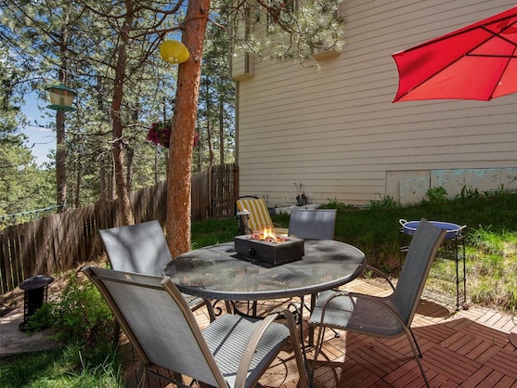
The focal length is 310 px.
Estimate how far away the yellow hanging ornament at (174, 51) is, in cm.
306.4
